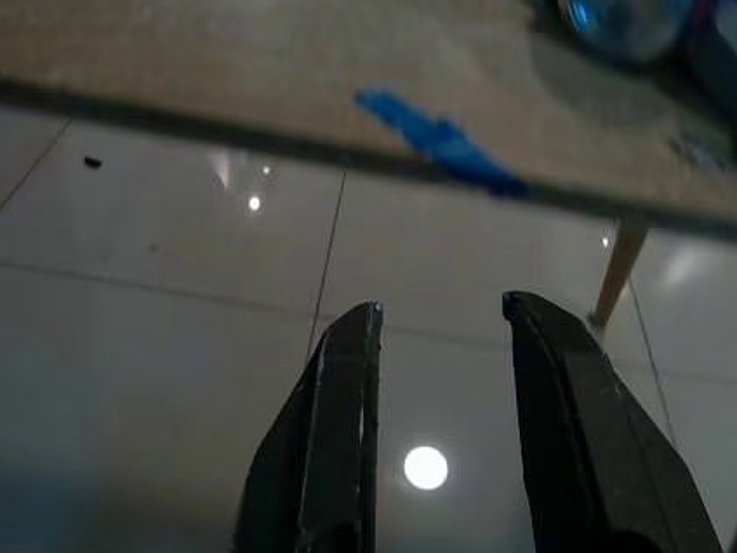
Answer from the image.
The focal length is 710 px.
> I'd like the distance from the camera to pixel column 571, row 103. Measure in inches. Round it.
Close to 11 in.
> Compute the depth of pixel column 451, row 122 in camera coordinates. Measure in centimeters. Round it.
About 25 cm from the camera.
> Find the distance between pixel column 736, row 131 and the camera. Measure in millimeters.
That's 281 mm.
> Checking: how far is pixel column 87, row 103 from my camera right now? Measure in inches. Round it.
That's 9 in.
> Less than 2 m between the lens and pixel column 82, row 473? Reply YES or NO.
YES
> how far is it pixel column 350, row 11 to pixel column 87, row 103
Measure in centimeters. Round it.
About 12 cm apart.
